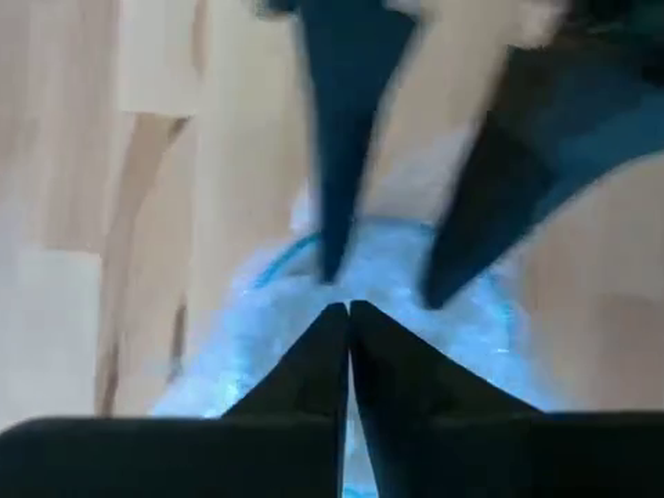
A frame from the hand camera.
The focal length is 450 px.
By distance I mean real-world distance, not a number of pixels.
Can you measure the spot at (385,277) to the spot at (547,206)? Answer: 132 millimetres.
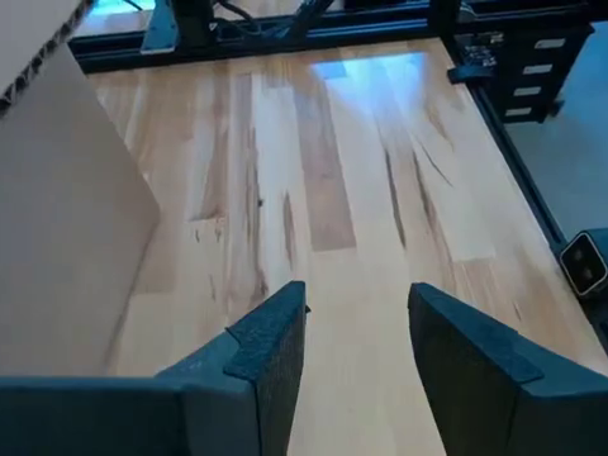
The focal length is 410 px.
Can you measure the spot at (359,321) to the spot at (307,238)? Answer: 99 millimetres.
